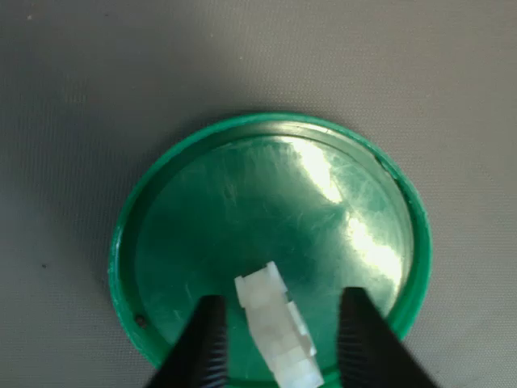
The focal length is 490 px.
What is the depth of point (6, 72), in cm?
11.5
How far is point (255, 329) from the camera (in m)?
0.127
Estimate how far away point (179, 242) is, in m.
0.131
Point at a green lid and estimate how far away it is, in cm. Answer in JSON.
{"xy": [286, 189], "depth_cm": 12.8}
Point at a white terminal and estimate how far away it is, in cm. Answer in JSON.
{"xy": [261, 287], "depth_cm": 13.1}
